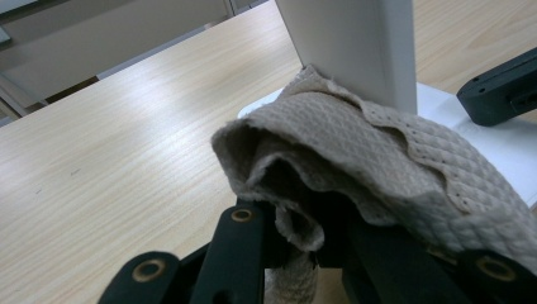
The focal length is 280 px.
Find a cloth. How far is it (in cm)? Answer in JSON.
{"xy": [355, 165], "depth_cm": 6.6}
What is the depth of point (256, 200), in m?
0.079
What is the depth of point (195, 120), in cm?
25.9
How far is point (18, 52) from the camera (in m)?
1.182
